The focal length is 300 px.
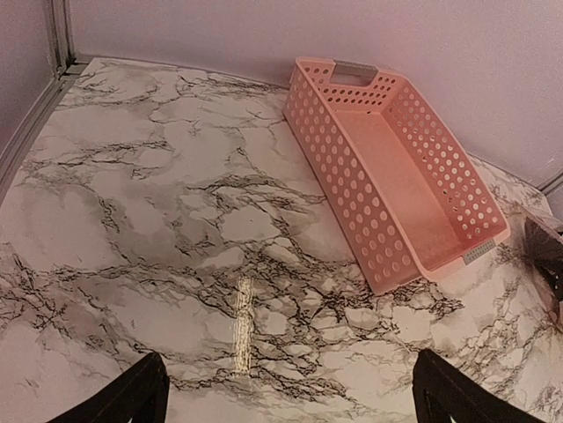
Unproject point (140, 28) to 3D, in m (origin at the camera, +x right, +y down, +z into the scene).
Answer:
(-0.216, -0.277, 0.340)

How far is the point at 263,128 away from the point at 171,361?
28.5 cm

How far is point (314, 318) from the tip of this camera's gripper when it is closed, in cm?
17.6

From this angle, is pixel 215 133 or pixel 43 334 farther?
pixel 215 133

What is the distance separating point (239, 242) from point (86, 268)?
14.5 cm

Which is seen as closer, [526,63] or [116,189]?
[116,189]

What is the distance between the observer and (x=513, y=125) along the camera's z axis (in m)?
0.49

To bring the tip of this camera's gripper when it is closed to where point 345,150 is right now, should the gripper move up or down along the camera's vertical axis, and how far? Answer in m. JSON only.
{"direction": "up", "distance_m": 0.119}

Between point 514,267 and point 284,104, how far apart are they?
473 millimetres

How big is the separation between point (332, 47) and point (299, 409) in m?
0.45

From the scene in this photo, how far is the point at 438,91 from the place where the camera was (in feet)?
1.45

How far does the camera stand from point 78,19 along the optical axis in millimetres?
305

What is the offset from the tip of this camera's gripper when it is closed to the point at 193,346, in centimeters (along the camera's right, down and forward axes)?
(-7.7, 5.1, 12.3)

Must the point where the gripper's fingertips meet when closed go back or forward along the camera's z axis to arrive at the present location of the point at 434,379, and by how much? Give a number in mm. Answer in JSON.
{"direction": "back", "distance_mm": 18}

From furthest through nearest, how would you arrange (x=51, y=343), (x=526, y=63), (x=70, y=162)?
1. (x=526, y=63)
2. (x=70, y=162)
3. (x=51, y=343)

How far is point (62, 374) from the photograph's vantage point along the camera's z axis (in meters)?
0.17

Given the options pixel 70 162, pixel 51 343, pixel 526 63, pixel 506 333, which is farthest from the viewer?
pixel 526 63

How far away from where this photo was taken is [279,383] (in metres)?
0.22

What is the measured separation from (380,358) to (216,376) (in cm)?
15.8

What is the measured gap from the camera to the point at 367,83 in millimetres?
403

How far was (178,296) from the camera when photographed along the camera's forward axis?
0.763 ft

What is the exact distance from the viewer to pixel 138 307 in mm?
216

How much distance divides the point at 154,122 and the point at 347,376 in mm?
342

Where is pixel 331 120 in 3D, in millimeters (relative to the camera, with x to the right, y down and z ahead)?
(45, -100, 292)

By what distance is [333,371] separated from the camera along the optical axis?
0.24 meters

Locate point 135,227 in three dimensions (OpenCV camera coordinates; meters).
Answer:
(-0.139, 0.010, 0.248)

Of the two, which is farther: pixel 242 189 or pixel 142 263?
pixel 242 189
